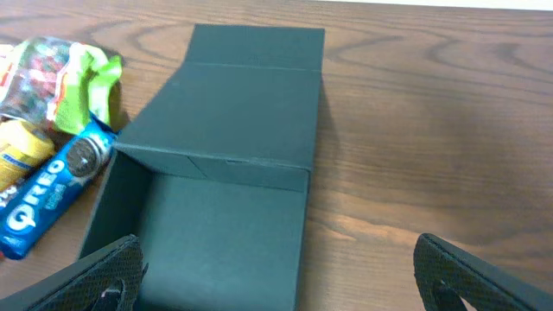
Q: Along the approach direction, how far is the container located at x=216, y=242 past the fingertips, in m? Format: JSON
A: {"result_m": 0.172}
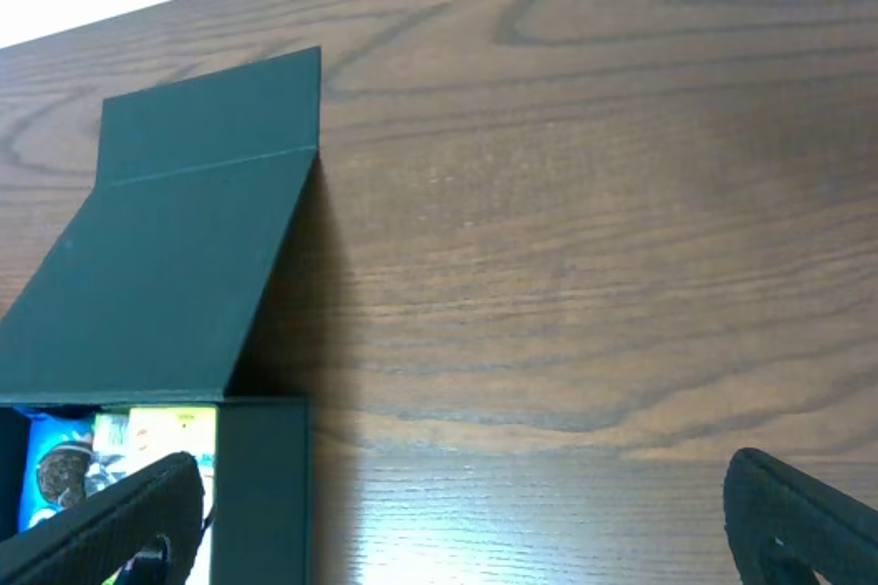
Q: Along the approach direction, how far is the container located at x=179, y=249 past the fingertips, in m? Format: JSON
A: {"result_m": 0.249}
